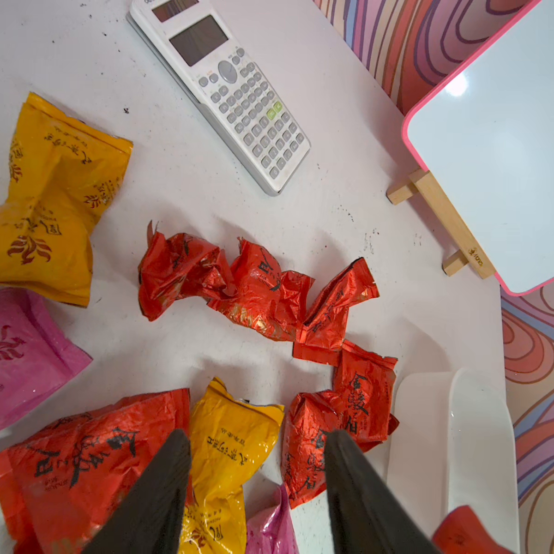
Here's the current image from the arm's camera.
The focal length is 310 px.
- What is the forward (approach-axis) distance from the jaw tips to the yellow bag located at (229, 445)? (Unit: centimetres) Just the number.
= 5.9
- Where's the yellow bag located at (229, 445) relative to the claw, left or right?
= left
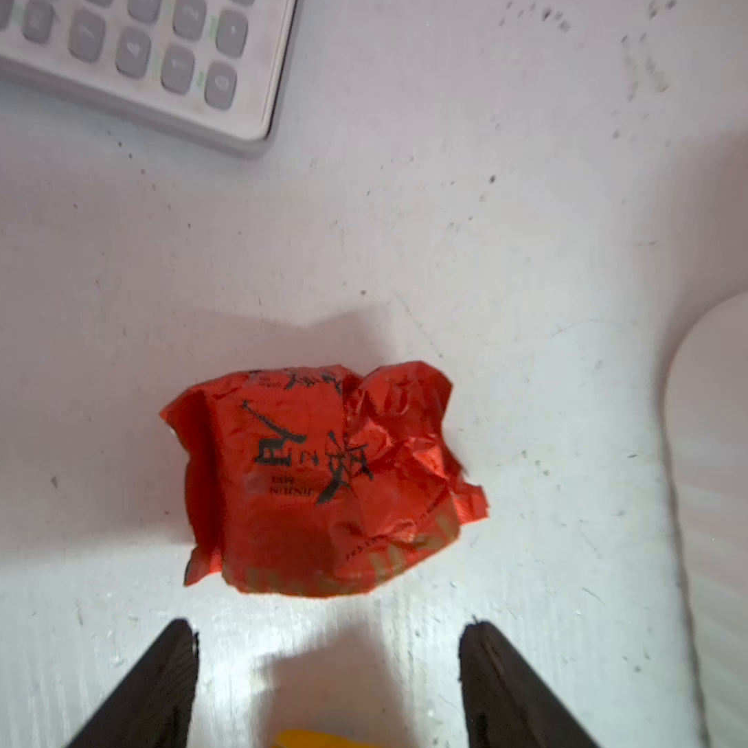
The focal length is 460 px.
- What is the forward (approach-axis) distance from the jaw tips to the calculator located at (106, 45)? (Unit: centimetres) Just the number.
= 8.3
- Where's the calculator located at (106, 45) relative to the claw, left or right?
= left
